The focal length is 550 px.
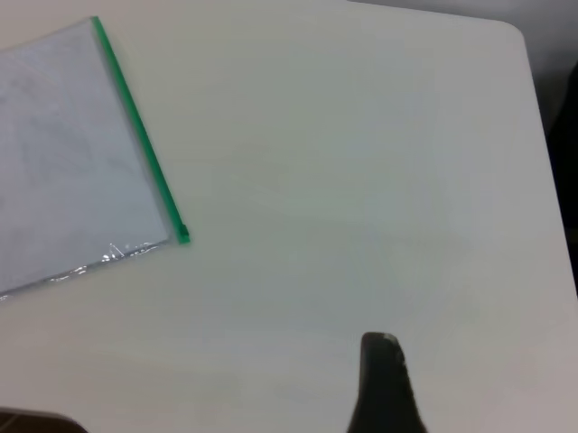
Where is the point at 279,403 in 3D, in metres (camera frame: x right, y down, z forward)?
(-0.004, 0.152, 0.458)

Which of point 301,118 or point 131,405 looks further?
point 301,118

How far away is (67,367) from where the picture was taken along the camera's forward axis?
46.2 centimetres

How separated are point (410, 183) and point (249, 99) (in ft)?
0.69

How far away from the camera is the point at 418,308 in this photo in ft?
1.69

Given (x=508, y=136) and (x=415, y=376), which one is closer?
(x=415, y=376)

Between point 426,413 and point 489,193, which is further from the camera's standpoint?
point 489,193

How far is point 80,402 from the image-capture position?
0.45 m

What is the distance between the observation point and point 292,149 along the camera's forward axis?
1.988ft

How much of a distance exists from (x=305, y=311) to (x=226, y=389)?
0.325 ft

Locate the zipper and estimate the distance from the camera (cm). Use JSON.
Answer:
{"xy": [140, 134], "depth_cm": 59.6}

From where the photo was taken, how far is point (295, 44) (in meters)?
0.70

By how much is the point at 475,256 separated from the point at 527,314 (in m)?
0.07

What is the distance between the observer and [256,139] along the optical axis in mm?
610

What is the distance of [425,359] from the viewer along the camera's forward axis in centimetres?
48.8

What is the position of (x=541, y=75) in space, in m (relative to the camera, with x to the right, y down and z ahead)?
(0.376, -0.214, 0.810)

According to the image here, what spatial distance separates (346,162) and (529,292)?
22.5 cm

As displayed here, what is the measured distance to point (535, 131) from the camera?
2.121ft
